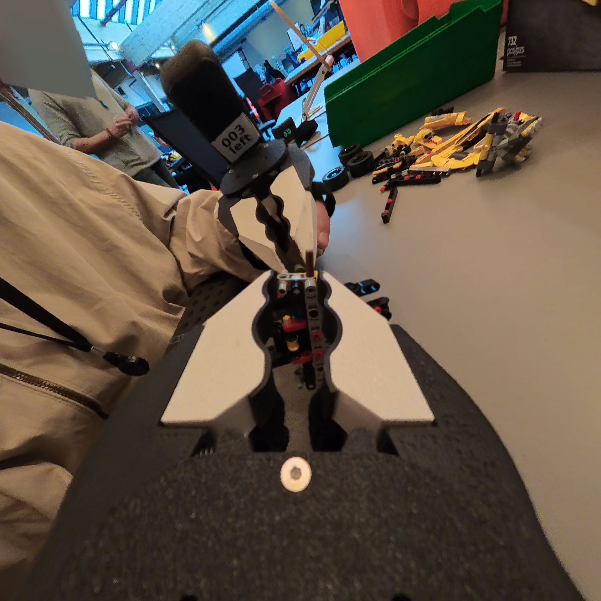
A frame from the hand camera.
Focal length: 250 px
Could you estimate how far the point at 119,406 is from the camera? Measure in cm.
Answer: I'd say 6.7 cm.
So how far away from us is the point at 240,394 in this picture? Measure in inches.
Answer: Roughly 2.7 in from the viewpoint.
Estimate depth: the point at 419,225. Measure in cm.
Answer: Estimated at 27.8 cm.
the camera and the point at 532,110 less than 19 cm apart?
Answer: No
